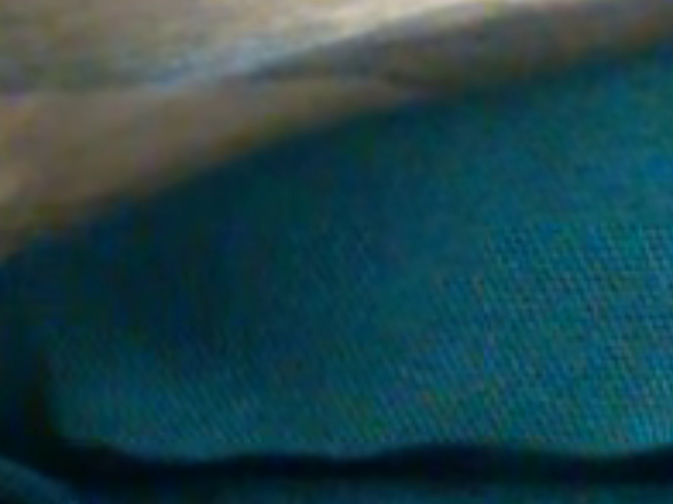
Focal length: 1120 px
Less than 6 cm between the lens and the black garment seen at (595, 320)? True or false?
false
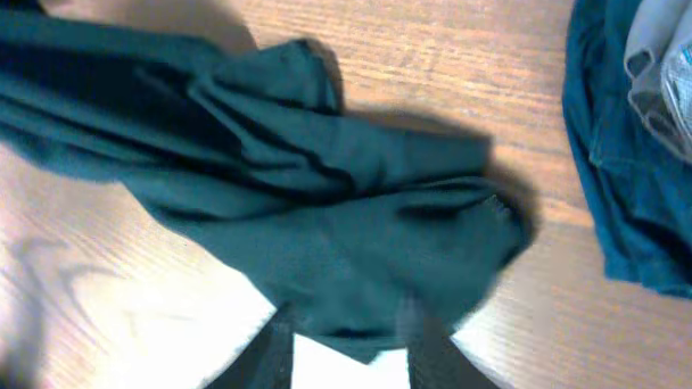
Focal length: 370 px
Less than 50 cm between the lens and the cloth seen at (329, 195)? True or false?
true
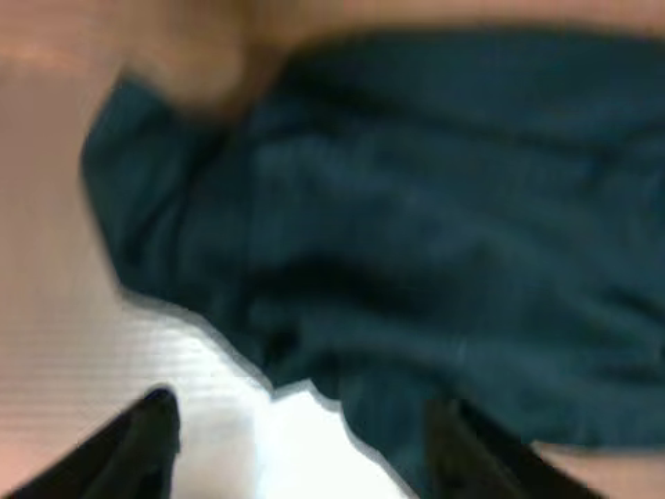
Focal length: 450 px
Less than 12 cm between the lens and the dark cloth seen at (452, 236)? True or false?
false
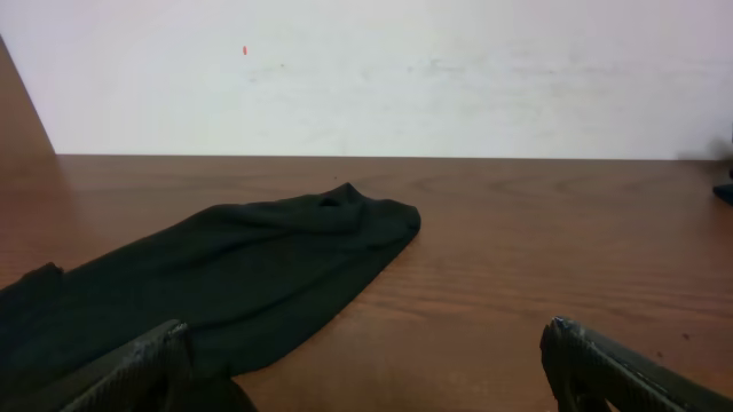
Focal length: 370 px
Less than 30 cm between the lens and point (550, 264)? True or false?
false
